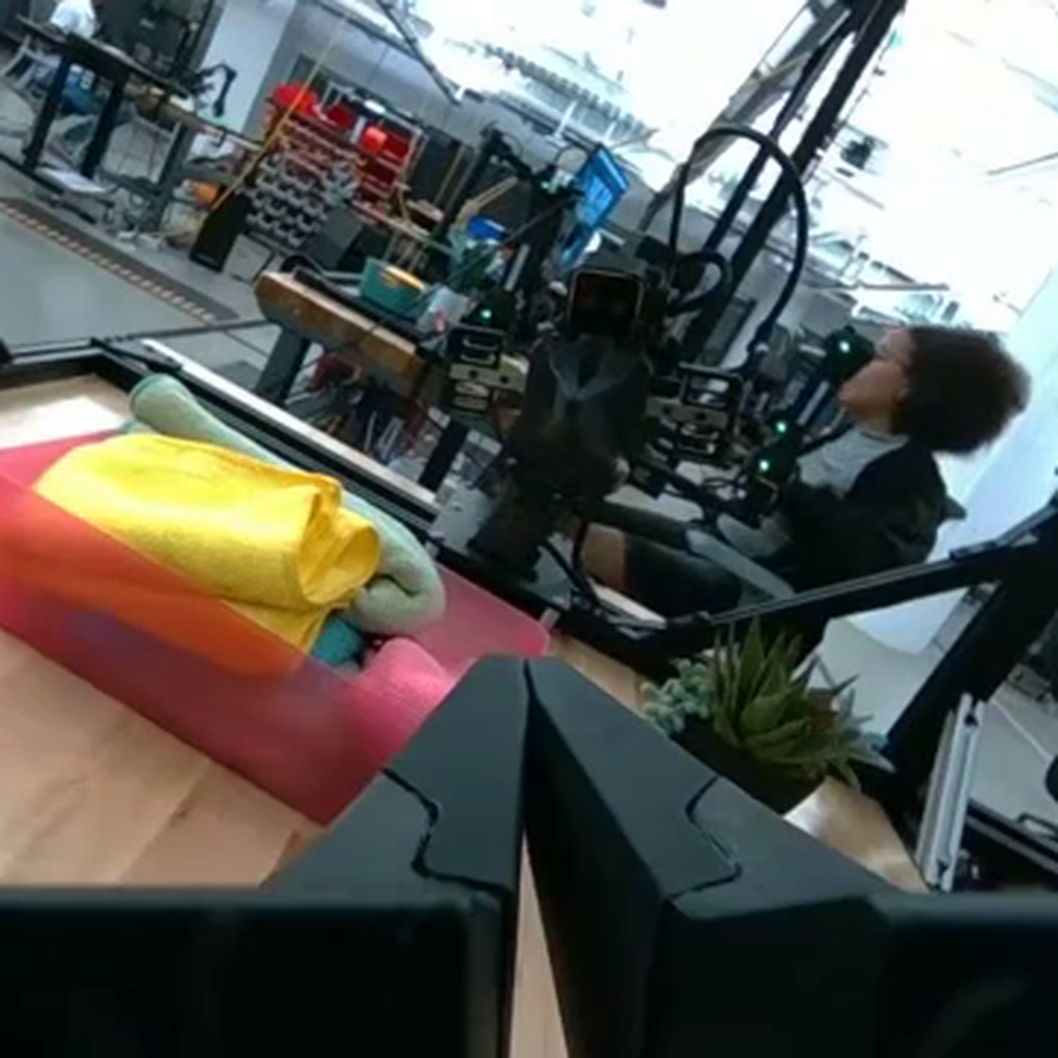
Measured along its longest side, the yellow towel @ [239, 518] is about 137 mm.
Between the yellow towel @ [239, 518] and the pale green towel @ [401, 601], the one closer to the camera is the yellow towel.
A straight line from the pale green towel @ [401, 601] to the yellow towel @ [239, 518] would be 102 mm long.
